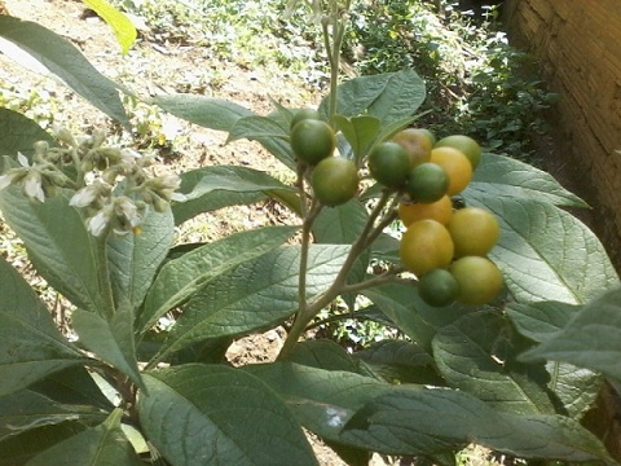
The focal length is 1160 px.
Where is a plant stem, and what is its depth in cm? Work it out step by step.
Location: (339, 278)
Edges: (278, 359), (391, 193)
Span in pixels = √((391 - 278)² + (359 - 193)²) = 201 px
Actual span ≈ 5.6 cm
Distance = focal length · actual span / span in pixels = 1160 · 5.6 / 201 = 32.3 cm
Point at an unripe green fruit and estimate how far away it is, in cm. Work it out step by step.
Location: (335, 180)
Edges: (320, 201), (349, 161)
Span in pixels = √((349 - 320)² + (201 - 161)²) = 49 px
Actual span ≈ 1.3 cm
Distance = focal length · actual span / span in pixels = 1160 · 1.3 / 49 = 30.8 cm
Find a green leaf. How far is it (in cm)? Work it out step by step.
Location: (418, 417)
Edges: (245, 368), (604, 451)
Span in pixels = √((604 - 245)² + (451 - 368)²) = 368 px
Actual span ≈ 9.5 cm
Distance = focal length · actual span / span in pixels = 1160 · 9.5 / 368 = 29.9 cm
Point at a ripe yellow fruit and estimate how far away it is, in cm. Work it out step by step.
Location: (426, 246)
Edges: (405, 266), (446, 229)
Span in pixels = √((446 - 405)² + (266 - 229)²) = 55 px
Actual span ≈ 1.3 cm
Distance = focal length · actual span / span in pixels = 1160 · 1.3 / 55 = 27.4 cm
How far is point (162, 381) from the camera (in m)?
0.329
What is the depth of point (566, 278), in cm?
34.4
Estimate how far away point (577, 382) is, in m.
0.343
